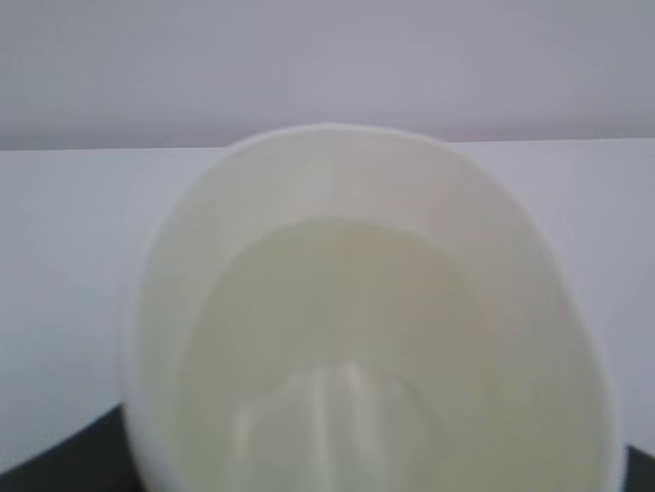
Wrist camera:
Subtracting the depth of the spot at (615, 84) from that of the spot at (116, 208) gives -0.091 metres.
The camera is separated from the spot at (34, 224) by 0.211 metres.
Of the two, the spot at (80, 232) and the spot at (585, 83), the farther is the spot at (585, 83).
